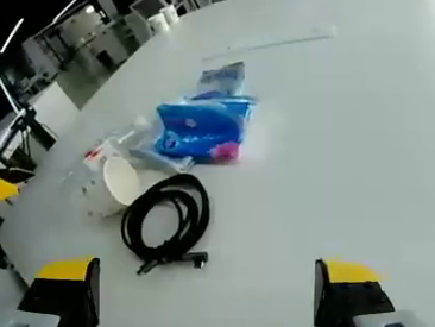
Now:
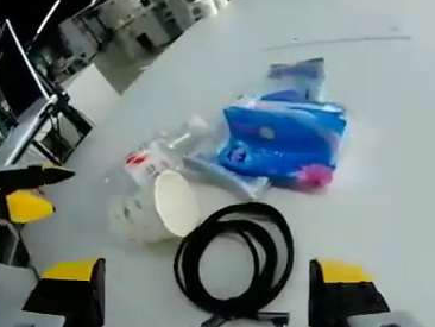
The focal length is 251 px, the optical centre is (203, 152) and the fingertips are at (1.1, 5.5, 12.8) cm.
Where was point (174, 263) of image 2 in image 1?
[121, 226]
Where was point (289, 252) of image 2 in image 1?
[205, 208]
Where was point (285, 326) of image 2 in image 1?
[204, 263]
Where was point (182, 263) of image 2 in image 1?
[127, 226]
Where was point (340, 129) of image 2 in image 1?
[244, 111]
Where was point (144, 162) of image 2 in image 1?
[99, 154]
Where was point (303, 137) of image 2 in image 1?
[218, 123]
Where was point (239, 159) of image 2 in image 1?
[171, 146]
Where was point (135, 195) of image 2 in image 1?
[91, 178]
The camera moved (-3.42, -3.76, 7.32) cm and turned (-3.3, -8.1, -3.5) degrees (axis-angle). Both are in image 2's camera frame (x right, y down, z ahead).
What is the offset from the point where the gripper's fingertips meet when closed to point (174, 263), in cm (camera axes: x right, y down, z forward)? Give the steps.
Same point in image 1: (121, 226)
Lens distortion: significant, but it mostly cancels in the depth
With the camera's turn undone = (121, 226) rotated by (3.3, 8.1, 3.5) degrees = (156, 204)
Shift in y = 204 − 263 = -59 px
Pixels from centre = 204 − 152 = 52 px
Depth = (focal length × move down − pixels from centre × move ahead) / shift = (251 × (-3.76) − 52 × 7.32) / (-59) = (-943.76 − 380.64) / (-59) = -1324.4 / (-59) = 22.4 cm
Right of the camera ≈ -2.9 cm
Down from the camera ≈ 10.7 cm
Offset = (right, down, depth) − fingertips = (-2.9, 10.7, 22.4) − (1.1, 5.5, 12.8) = (-4.0, 5.2, 9.6) cm
Is that point where the fingertips would close? no
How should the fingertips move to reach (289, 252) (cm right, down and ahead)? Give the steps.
Same point in image 1: (205, 208)
Lens distortion: too large to triangulate
Depth ≈ 18.1 cm
Right of the camera ≈ 6.8 cm
Down from the camera ≈ 8.0 cm
Offset = (right, down, depth) − fingertips = (6.8, 8.0, 18.1) − (1.1, 5.5, 12.8) = (5.7, 2.5, 5.3) cm
Is that point where the fingertips would close? no
